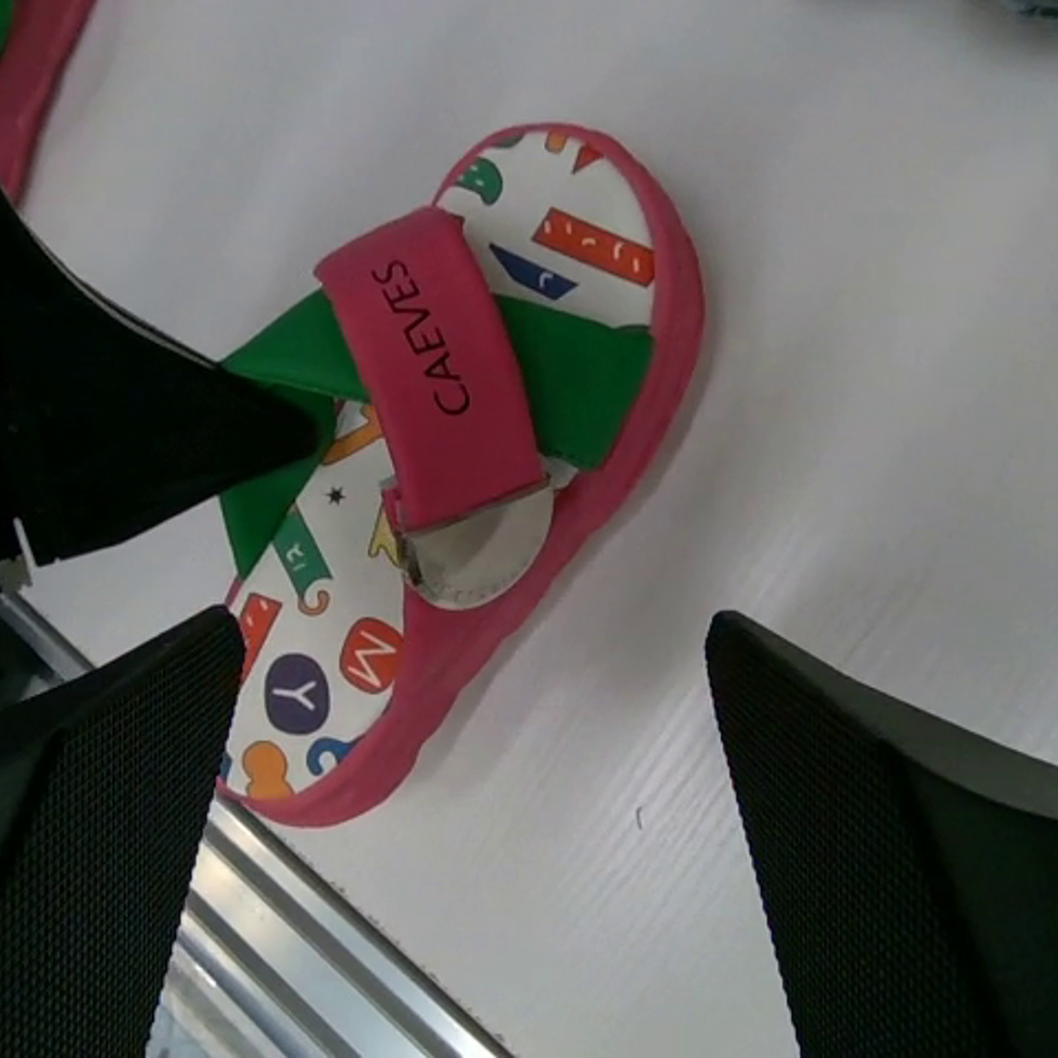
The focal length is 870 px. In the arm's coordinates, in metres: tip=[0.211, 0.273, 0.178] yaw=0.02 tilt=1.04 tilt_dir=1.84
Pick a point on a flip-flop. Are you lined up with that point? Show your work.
Flip-flop: pixel (512, 325)
Spot straight below the gripper: (659, 633)
Error right in the image ~ -0.025 m
Error up in the image ~ 0.089 m
Image right, in the arm's axes = (cos(yaw), sin(yaw)) = (cos(0.02), sin(0.02)) = (1.000, 0.020)
Image up, in the arm's axes = (-sin(yaw), cos(yaw)) = (-0.020, 1.000)
Move = error right * image right + error up * image up = -0.025 * (1.000, 0.020) + 0.089 * (-0.020, 1.000) = (-0.027, 0.088) m
Target = tip + move = (0.211, 0.273) + (-0.027, 0.088) = (0.184, 0.361) m
Length of the move = sqrt((-0.027)**2 + 0.088**2) = 0.092 m
Lined up (within 0.02 m)? 0.092 >= 0.02, so no
